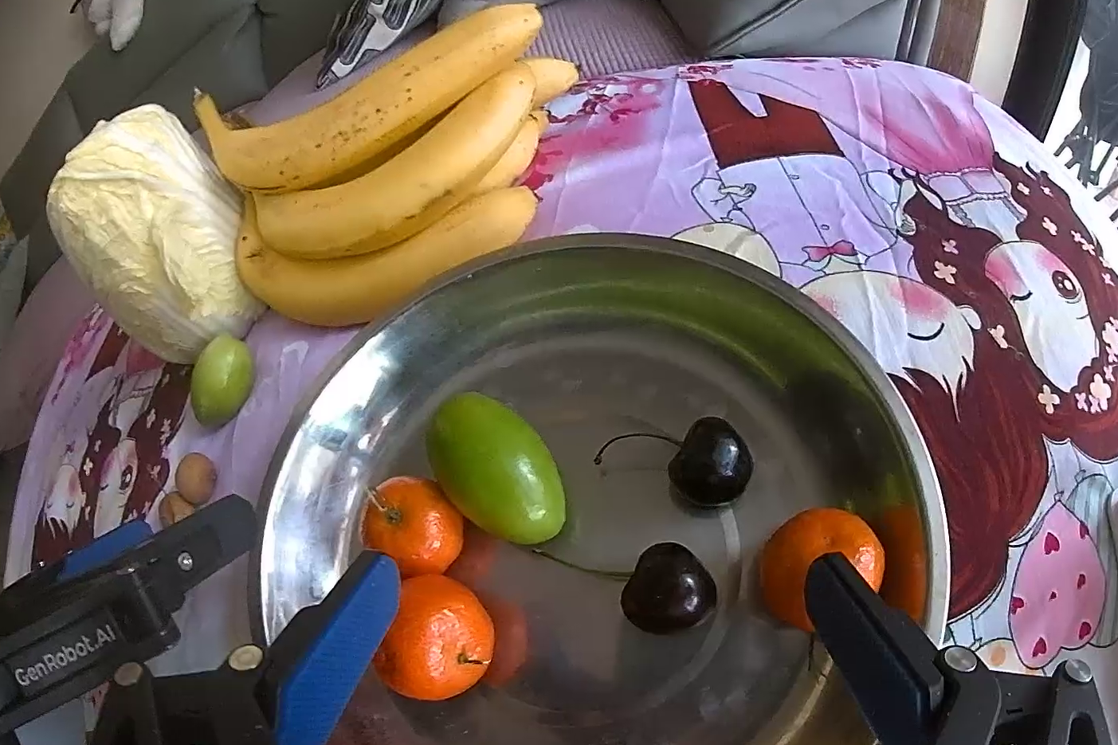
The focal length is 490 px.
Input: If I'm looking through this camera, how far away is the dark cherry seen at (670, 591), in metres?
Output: Approximately 0.135 metres.
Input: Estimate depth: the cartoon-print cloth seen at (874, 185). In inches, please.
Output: 8.5 inches from the camera.
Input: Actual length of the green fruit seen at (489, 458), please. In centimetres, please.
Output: It's 5.7 centimetres long.
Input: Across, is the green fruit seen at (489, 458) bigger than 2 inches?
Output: No
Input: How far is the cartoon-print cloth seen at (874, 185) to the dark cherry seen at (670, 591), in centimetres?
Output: 23.2 centimetres
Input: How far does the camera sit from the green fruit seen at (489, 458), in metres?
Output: 0.148 metres.
